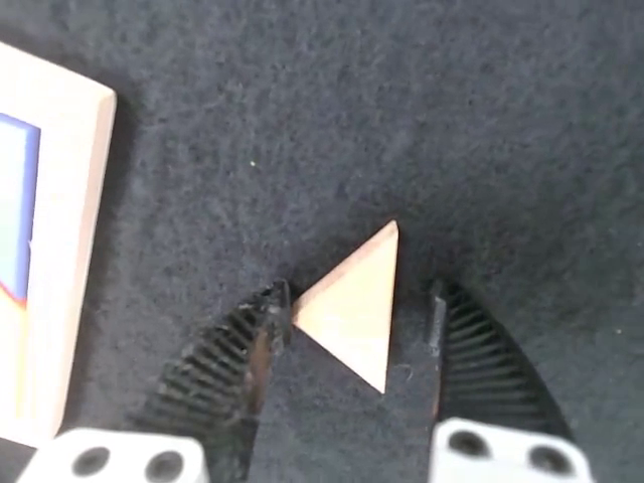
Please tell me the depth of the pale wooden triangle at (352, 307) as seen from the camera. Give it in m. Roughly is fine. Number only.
0.11
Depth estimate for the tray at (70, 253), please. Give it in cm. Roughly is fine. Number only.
11
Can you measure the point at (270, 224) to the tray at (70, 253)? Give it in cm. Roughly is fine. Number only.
5
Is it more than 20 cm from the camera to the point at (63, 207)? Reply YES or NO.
NO
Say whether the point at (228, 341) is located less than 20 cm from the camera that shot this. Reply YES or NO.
YES
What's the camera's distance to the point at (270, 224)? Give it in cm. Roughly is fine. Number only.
11
